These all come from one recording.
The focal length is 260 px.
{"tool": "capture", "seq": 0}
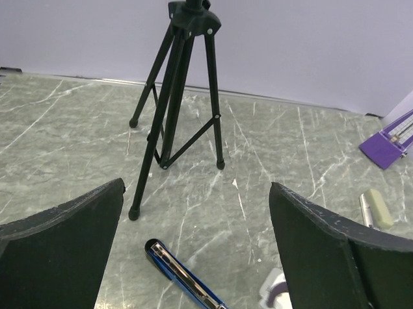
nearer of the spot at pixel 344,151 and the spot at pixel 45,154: spot at pixel 45,154
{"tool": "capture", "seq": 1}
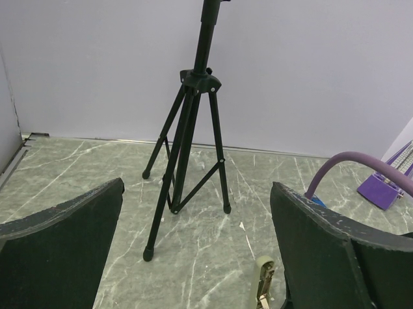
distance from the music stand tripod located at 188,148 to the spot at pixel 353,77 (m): 0.587
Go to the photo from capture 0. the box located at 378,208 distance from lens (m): 0.539
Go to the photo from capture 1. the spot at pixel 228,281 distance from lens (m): 0.456
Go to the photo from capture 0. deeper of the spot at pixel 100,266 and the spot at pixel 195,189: spot at pixel 195,189
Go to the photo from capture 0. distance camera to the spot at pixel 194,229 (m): 0.455
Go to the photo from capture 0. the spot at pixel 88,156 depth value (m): 0.496
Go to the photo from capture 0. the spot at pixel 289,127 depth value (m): 0.717
